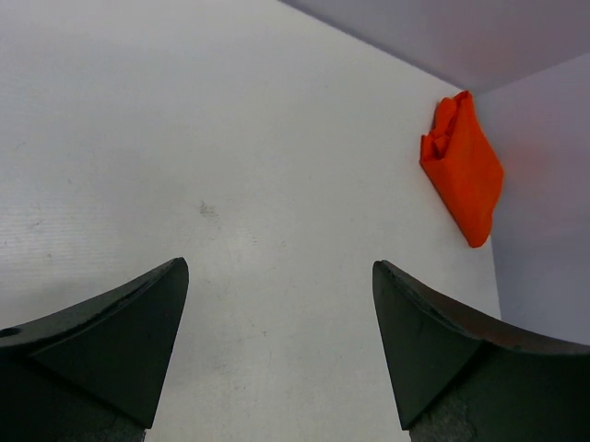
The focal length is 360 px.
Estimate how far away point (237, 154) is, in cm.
37.6
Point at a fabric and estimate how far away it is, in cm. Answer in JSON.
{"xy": [459, 161], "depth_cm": 58.6}
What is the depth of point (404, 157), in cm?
56.9
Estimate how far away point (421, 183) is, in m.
0.593
